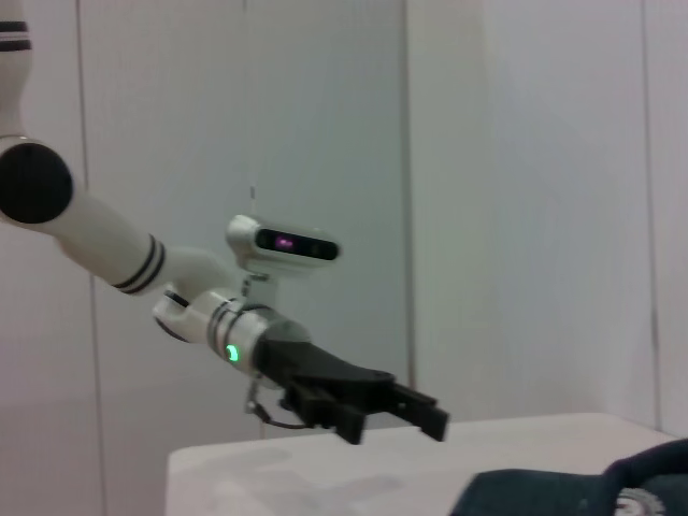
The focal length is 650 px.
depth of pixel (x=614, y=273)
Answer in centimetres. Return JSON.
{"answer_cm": 86.6}
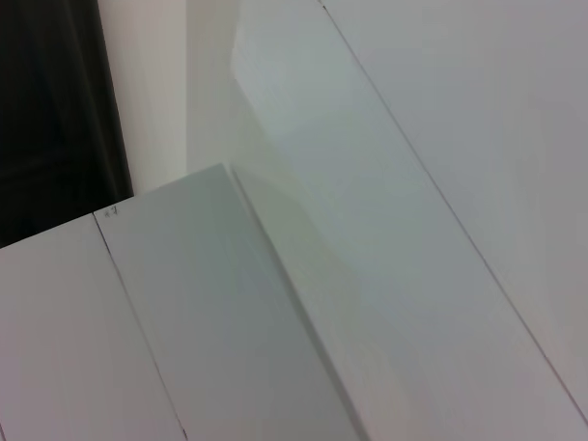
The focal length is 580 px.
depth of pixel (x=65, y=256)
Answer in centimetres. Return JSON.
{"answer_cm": 156.2}
